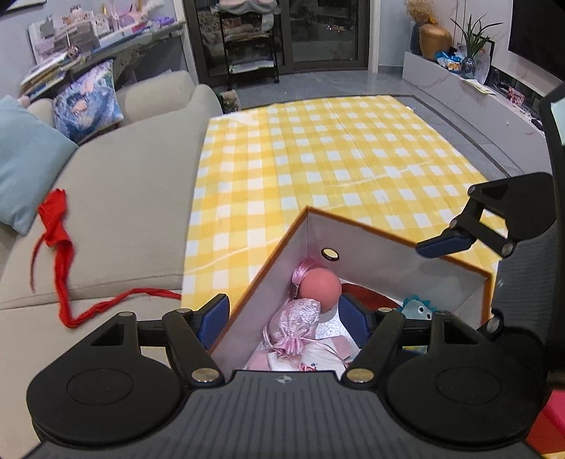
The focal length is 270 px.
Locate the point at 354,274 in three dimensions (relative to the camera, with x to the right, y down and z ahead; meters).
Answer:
(0.086, 0.048, 0.309)

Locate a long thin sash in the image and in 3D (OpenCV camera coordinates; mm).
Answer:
(58, 247), at (-423, 23, 363)

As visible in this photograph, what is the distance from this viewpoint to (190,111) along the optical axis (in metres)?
0.766

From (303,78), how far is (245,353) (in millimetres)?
2285

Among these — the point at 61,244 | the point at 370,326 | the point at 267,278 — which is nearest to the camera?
the point at 370,326

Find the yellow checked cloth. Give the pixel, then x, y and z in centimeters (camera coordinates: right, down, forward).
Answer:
[317,159], at (6.8, -14.7, 49.8)

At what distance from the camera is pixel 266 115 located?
0.642 m

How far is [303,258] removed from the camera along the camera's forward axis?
306 millimetres

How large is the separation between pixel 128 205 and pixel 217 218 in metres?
0.203

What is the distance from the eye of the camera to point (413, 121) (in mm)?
600

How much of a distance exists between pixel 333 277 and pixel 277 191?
0.685 feet

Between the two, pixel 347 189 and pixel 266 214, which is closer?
pixel 266 214

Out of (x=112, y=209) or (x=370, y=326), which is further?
(x=112, y=209)

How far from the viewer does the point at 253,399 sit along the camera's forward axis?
5.0 centimetres

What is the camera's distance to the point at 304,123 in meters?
0.601

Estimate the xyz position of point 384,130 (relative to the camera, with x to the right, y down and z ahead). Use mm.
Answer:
(244, -252, 565)

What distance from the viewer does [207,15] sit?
1.536m

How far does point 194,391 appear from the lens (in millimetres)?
51

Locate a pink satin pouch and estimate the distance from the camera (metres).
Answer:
(301,317), 0.248 metres

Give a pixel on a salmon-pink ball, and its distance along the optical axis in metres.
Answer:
(319, 288), 0.278 metres

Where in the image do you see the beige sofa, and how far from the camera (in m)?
[133,197], 0.468 m

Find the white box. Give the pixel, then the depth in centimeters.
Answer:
(370, 244), 25.7 centimeters

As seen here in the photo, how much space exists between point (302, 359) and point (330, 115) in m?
0.585
